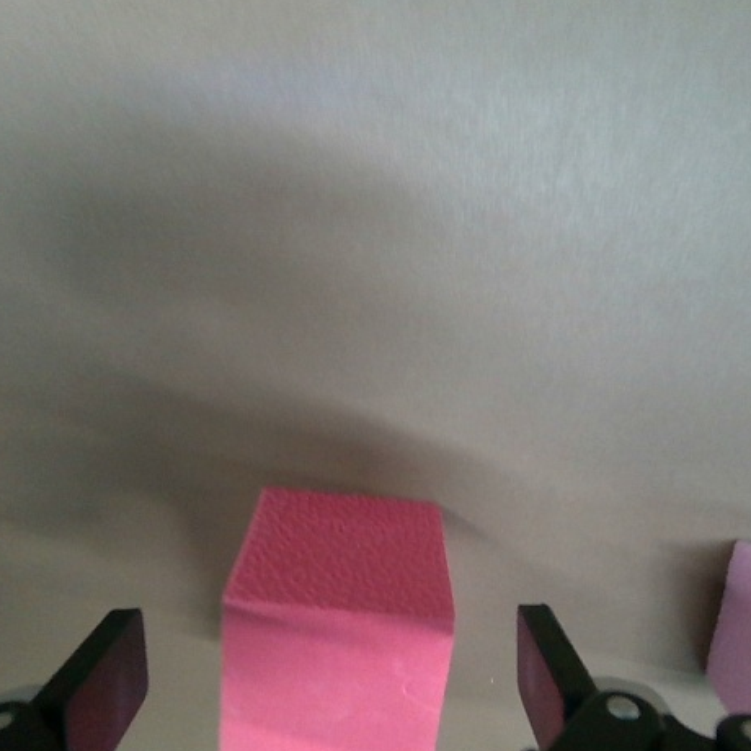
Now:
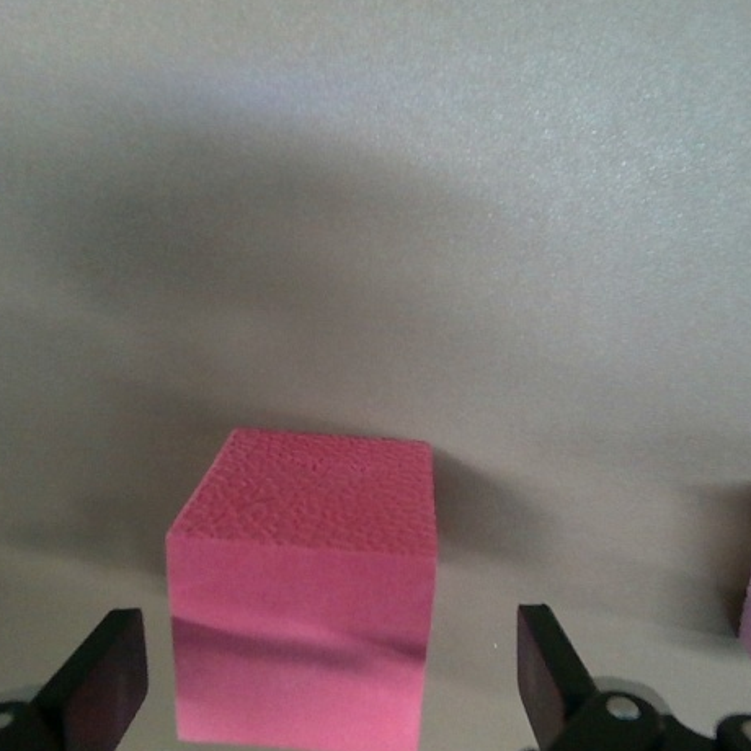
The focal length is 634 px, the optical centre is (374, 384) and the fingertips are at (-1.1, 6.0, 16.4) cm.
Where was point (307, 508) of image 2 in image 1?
[340, 572]
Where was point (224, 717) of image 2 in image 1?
out of view
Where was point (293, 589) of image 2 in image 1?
[332, 646]
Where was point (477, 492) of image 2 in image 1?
[478, 544]
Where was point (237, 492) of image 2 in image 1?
[277, 555]
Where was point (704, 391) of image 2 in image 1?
[680, 461]
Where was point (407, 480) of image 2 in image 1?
[423, 544]
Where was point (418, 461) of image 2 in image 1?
[431, 523]
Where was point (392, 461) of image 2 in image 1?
[408, 523]
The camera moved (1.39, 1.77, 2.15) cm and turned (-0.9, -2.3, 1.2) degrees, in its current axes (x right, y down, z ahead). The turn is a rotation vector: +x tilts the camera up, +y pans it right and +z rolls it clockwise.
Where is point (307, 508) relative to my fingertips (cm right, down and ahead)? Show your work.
Match in image 1: (340, 572)
Lens distortion: small
Without the rotation = (340, 572) rotated by (0.9, 2.3, -1.2) degrees = (369, 561)
Disparity in x = 369 - 307 = 62 px
Pixels from centre = 369 - 374 = -5 px
Depth = (focal length * move right - pixels from centre * move ahead) / disparity = (634 * 1.39 - (-5) * 2.15) / 62 = (881.26 - (-10.75)) / 62 = 892.01 / 62 = 14.4 cm
Right of the camera = (x - centre x) * depth / focal length = (307 - 374) * 14.4 / 634 = -1.5 cm
Down from the camera = (y - centre y) * depth / focal length = (508 - 384) * 14.4 / 634 = 2.8 cm
Offset = (right, down, depth) - fingertips = (-1.5, 2.8, 14.4) - (-1.1, 6.0, 16.4) = (-0.4, -3.2, -2.0) cm
Would the fingertips close on that exact spot? no
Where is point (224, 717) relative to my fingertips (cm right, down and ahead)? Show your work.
Match in image 1: out of view, so can't triangulate
Estimated depth ~ 14.4 cm
Right of the camera = (x - centre x) * depth / focal length = (224 - 374) * 14.4 / 634 = -3.4 cm
Down from the camera = (y - centre y) * depth / focal length = (717 - 384) * 14.4 / 634 = 7.6 cm
Offset = (right, down, depth) - fingertips = (-3.4, 7.6, 14.4) - (-1.1, 6.0, 16.4) = (-2.3, 1.6, -2.0) cm
Would the fingertips close on that exact spot? maybe
